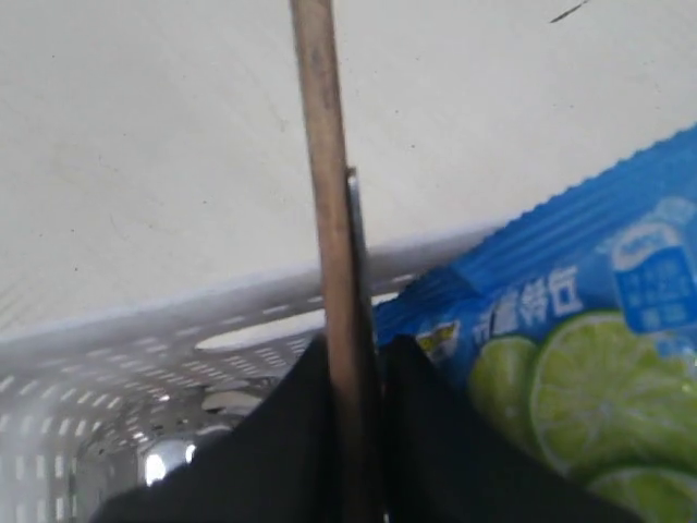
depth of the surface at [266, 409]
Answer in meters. 0.085 m
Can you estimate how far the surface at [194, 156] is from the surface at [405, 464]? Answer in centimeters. 16.3 cm
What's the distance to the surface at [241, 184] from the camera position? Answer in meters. 0.210 m
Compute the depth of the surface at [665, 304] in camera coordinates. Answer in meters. 0.070 m
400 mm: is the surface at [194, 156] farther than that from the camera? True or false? false
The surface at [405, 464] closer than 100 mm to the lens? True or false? true
